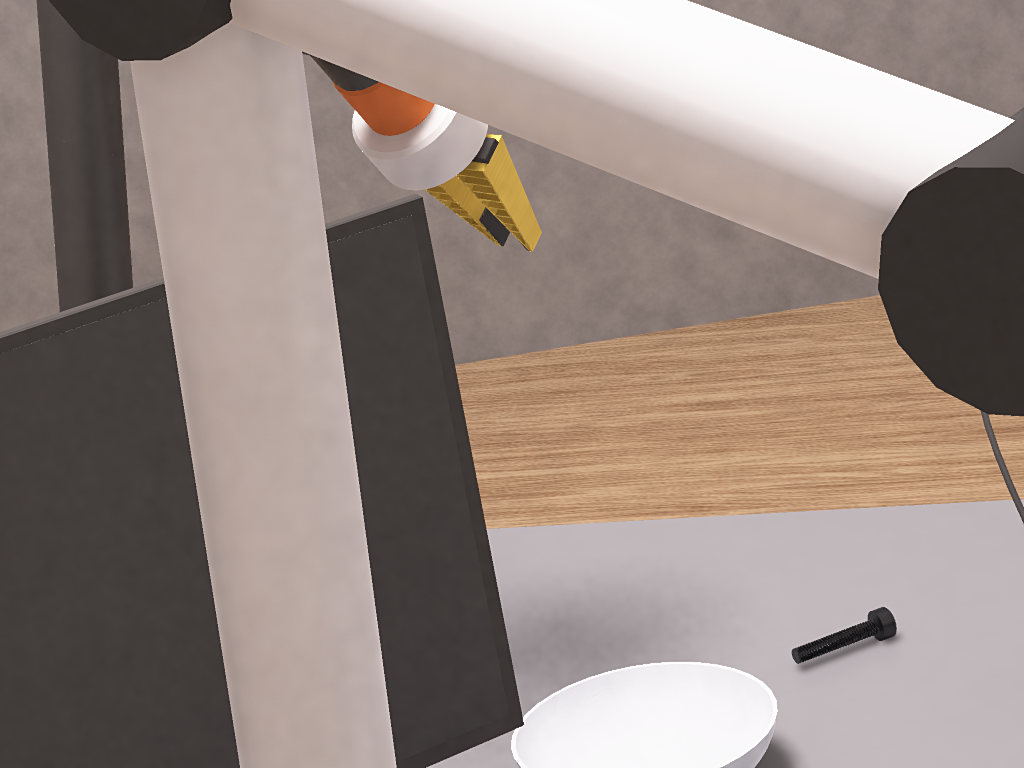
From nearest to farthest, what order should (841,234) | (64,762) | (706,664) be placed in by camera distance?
1. (841,234)
2. (64,762)
3. (706,664)

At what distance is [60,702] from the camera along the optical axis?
1618mm

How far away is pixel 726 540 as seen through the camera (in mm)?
2330

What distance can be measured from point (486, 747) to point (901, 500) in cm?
247.5

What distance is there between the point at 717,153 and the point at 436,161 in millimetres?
779

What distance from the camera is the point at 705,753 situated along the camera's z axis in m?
1.993

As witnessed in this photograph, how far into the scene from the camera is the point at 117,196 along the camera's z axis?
1.979m

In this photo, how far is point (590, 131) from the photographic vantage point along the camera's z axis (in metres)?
1.220

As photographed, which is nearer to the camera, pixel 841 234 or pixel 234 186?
pixel 841 234

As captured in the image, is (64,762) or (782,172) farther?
(64,762)

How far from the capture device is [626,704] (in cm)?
203.2

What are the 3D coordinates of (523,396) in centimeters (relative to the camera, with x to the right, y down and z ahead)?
(2.0, 2.2, 517.2)

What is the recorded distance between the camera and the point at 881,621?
2105mm

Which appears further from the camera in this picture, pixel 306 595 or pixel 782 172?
pixel 306 595

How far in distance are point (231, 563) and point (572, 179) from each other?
3.874 meters

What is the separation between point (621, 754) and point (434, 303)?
46.0cm

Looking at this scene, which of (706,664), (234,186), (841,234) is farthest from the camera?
(706,664)

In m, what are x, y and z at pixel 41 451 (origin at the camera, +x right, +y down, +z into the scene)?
(-0.253, 0.036, 1.579)

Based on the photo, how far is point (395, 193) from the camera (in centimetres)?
527.4

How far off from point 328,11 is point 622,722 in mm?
873

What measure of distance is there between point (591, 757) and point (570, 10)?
34.95 inches

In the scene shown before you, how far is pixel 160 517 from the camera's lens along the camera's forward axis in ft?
5.327

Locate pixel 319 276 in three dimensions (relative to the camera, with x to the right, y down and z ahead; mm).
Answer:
(-90, -51, 1382)
